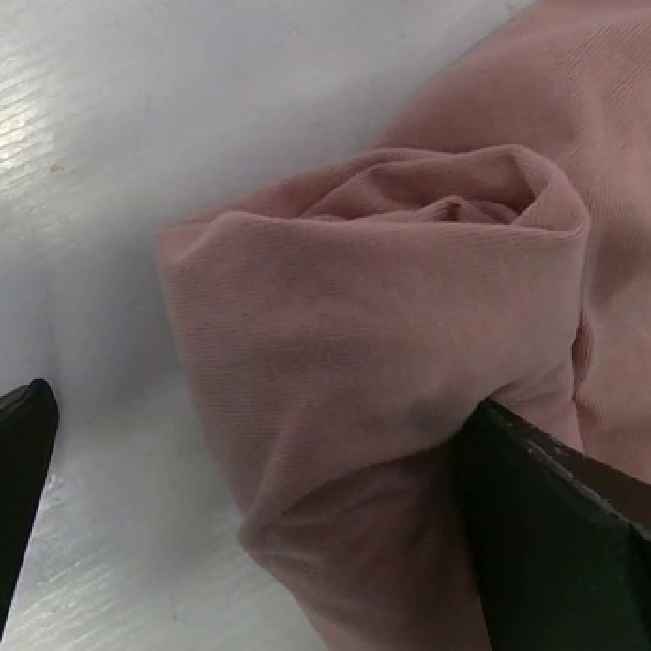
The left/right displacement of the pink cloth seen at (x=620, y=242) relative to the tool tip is 7.6 cm right.
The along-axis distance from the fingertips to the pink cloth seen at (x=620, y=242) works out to 2.7 cm.
